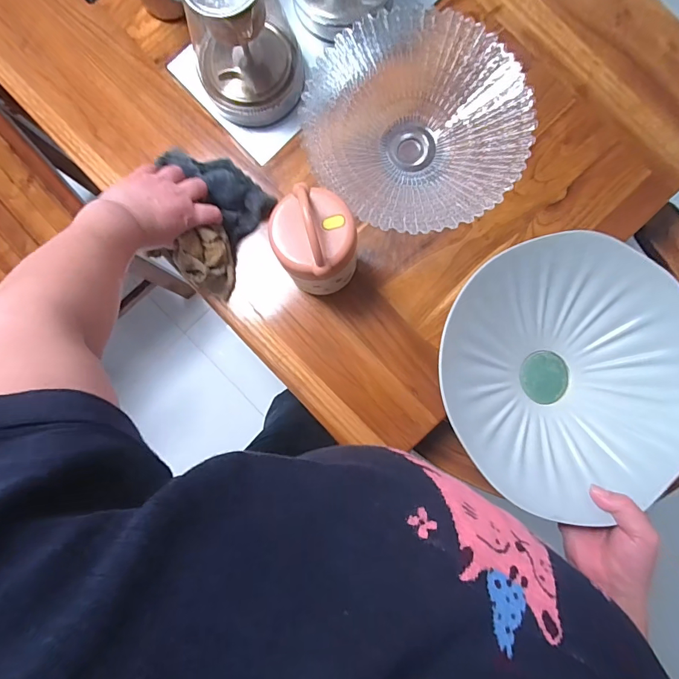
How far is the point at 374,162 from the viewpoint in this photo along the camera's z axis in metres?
0.546

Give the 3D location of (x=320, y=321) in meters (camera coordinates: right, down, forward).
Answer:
(-0.026, -0.022, 0.563)

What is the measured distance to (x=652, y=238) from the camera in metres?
0.656

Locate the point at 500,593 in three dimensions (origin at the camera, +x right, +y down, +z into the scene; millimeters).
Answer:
(81, 129, 197)

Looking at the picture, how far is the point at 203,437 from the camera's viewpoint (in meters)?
1.344

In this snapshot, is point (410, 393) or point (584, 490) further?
point (410, 393)

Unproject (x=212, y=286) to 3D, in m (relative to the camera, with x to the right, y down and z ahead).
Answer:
(-0.173, -0.071, 0.570)

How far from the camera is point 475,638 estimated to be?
0.563ft

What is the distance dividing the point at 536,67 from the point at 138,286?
1029 mm

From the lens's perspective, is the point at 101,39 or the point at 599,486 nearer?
the point at 599,486

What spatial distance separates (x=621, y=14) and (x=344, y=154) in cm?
46.3

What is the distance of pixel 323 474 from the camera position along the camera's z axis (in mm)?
203

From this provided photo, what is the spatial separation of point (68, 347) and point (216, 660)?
208mm

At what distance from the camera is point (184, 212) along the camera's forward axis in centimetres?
50.3

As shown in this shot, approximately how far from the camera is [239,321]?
0.565m

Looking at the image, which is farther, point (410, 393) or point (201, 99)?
point (201, 99)

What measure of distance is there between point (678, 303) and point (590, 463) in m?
0.187

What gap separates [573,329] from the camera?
0.450m

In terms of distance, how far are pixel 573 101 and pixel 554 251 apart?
0.311 meters

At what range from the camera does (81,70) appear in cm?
63.2

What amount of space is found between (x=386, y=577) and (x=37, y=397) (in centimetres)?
17.7

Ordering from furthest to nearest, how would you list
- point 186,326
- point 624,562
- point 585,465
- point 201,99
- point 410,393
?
point 186,326
point 201,99
point 410,393
point 585,465
point 624,562

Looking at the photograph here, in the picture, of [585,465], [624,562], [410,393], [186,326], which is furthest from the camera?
[186,326]
